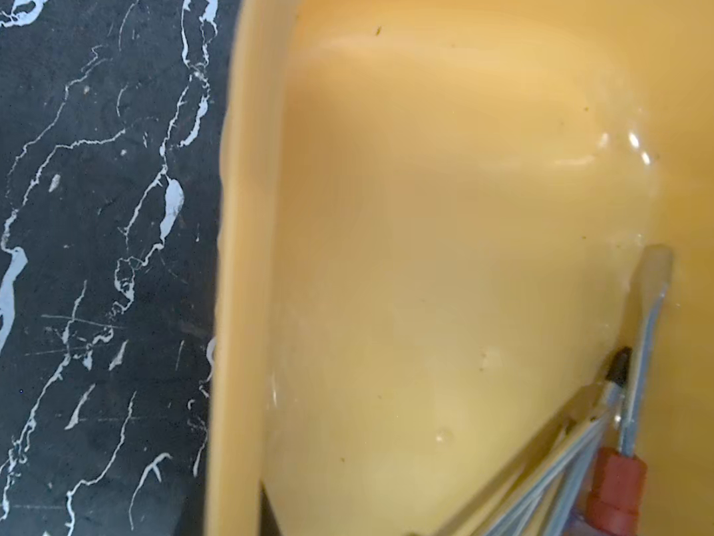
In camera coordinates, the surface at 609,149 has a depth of 166mm.
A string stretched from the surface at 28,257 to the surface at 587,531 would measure 226mm.
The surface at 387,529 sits 152mm from the camera.
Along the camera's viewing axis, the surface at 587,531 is 176mm out.
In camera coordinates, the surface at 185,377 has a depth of 171mm.
